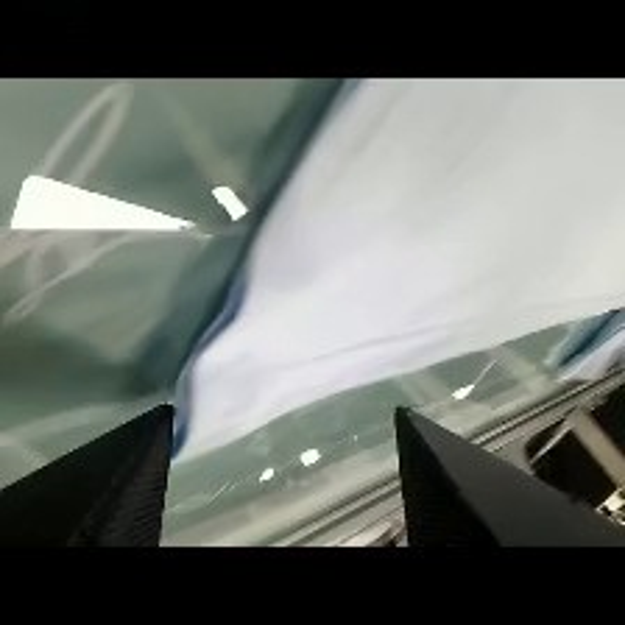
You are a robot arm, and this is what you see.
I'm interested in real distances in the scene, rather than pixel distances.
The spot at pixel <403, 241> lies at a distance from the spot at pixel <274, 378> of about 56 millimetres.
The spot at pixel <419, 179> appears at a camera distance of 176 millimetres.
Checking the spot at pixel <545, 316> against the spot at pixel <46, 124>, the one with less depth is the spot at pixel <46, 124>.
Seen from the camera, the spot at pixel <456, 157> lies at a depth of 179 millimetres.
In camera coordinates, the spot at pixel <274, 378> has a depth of 205 millimetres.
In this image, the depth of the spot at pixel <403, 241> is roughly 194 millimetres.
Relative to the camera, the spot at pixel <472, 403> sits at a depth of 365 millimetres.
